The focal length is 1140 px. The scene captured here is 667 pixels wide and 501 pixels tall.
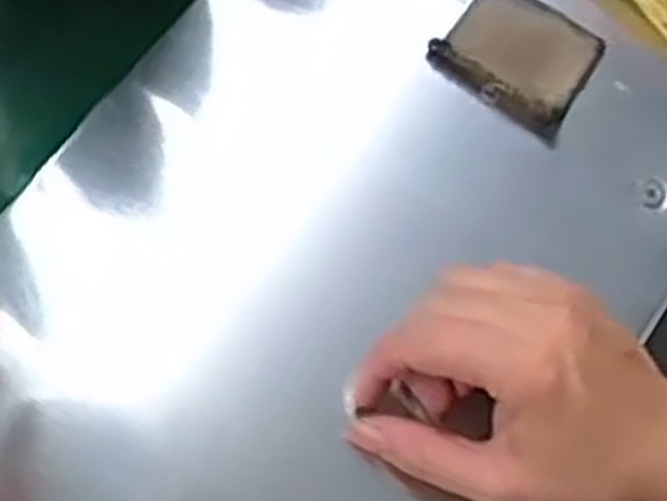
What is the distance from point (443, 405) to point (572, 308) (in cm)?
6.2

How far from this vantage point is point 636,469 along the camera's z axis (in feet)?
1.379

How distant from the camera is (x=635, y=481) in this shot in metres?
0.418

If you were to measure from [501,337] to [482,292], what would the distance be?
2.4 cm

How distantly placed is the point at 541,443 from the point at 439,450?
0.037 metres

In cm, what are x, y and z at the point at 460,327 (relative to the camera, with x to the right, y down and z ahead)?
(4.6, 2.8, 42.3)

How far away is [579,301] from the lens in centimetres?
44.2

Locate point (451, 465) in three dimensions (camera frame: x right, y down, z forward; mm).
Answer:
(43, 80, 431)

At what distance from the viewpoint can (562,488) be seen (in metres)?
0.424

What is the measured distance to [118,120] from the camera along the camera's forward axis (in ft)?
2.372

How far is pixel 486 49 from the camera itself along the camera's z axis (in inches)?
20.22

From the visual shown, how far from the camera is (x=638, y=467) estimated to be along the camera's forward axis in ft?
1.380

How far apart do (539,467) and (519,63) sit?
184mm

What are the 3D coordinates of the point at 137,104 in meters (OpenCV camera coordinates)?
(-0.126, -0.094, 0.725)

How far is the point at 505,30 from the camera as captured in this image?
0.518 m

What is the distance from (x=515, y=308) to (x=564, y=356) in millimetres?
26

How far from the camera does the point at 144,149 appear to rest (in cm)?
74.2
